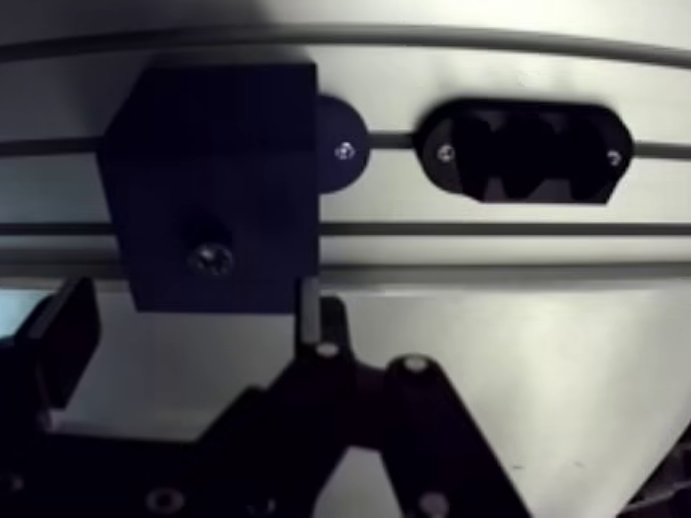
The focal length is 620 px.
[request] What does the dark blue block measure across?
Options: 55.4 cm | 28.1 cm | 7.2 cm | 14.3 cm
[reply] 7.2 cm
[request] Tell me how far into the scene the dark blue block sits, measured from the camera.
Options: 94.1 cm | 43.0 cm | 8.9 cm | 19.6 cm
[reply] 19.6 cm
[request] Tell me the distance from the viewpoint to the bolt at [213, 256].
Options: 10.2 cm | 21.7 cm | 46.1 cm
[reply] 21.7 cm
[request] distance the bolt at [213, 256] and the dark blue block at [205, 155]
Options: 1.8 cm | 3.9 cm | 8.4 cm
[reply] 3.9 cm
